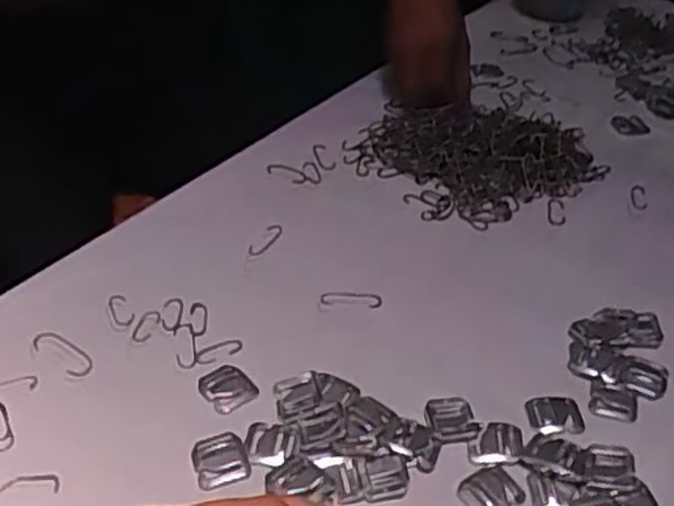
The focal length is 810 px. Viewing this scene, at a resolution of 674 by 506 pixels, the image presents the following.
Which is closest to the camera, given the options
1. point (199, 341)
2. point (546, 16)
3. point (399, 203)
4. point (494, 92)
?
point (199, 341)

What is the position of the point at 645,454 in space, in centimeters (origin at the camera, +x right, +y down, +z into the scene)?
(19.4, 12.6, 50.1)

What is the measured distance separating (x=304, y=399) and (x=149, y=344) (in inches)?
4.75

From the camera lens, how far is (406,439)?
0.498 m

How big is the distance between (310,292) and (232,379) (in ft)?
0.348

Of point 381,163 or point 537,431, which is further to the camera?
point 381,163

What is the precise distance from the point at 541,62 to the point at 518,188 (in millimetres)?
289

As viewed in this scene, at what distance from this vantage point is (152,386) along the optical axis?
21.19 inches

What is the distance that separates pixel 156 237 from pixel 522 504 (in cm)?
35.8

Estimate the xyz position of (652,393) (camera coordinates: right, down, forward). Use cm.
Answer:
(21.3, 9.5, 53.9)

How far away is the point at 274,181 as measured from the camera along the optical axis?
28.87 inches

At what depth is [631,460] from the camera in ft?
1.609

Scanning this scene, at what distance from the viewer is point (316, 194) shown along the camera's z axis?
0.728 meters

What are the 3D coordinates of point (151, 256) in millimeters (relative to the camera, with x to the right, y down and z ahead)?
(-147, 3, 642)

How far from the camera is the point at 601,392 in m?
0.537

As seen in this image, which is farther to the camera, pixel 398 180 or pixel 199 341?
pixel 398 180

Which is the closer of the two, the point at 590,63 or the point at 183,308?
the point at 183,308

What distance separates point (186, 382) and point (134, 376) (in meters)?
0.036

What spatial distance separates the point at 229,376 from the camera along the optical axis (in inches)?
21.24

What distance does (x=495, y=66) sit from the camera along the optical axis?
0.923 meters

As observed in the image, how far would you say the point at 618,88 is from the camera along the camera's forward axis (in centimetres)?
88.6

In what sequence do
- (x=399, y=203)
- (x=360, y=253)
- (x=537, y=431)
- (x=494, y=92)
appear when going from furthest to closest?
(x=494, y=92)
(x=399, y=203)
(x=360, y=253)
(x=537, y=431)

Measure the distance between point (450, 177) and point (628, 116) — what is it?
0.782ft
